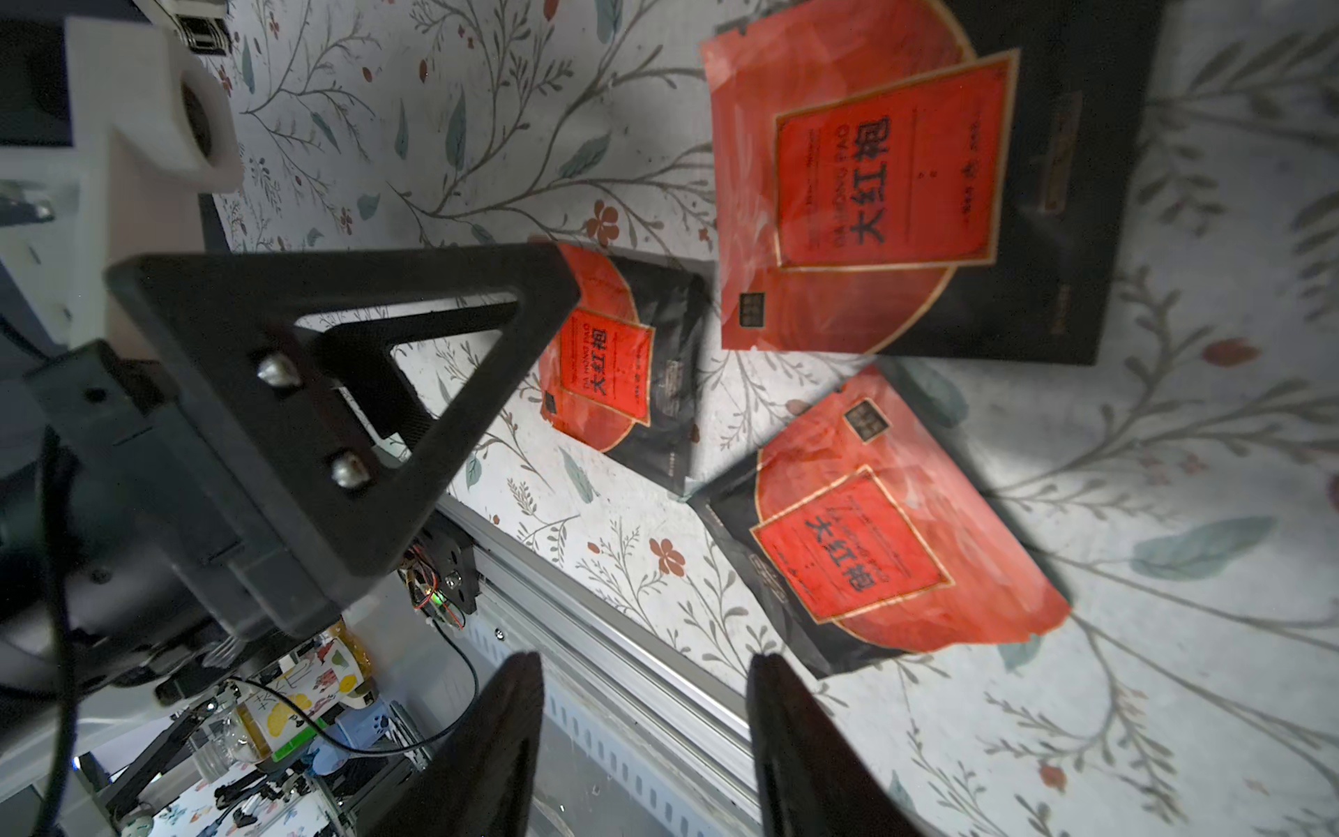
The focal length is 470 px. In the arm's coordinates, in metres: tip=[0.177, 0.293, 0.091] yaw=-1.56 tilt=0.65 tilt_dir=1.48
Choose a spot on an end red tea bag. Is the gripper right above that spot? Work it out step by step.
End red tea bag: pixel (881, 565)
Going straight down, the gripper lands at: (799, 497)
Gap right in the picture ≈ 0.027 m
Gap up in the picture ≈ -0.013 m
Picture right, in the arm's axes = (cos(yaw), sin(yaw)) = (cos(-1.56), sin(-1.56)) = (0.011, -1.000)
Picture up, in the arm's axes = (-sin(yaw), cos(yaw)) = (1.000, 0.011)
Move = gap right * picture right + gap up * picture up = 0.027 * (0.011, -1.000) + (-0.013) * (1.000, 0.011) = (-0.013, -0.027) m
Goal = tip + move = (0.177, 0.293) + (-0.013, -0.027) = (0.164, 0.266) m
Length of the move = sqrt((-0.013)^2 + (-0.027)^2) = 0.030 m
Lined up (within 0.02 m)? 0.030 >= 0.02, so no
